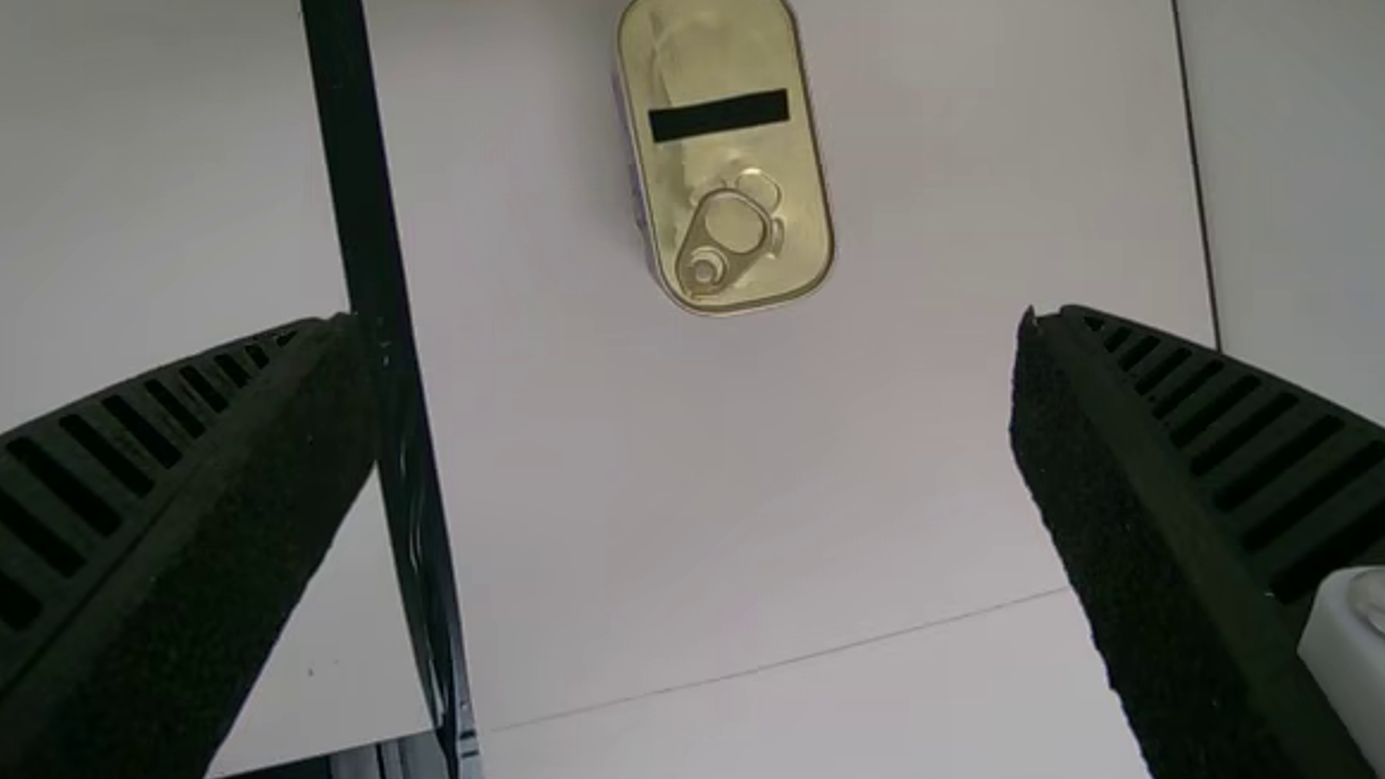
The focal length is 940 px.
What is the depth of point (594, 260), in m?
0.32
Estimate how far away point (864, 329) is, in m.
0.34
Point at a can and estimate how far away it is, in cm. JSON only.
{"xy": [713, 89], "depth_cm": 28.4}
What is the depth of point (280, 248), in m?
0.30
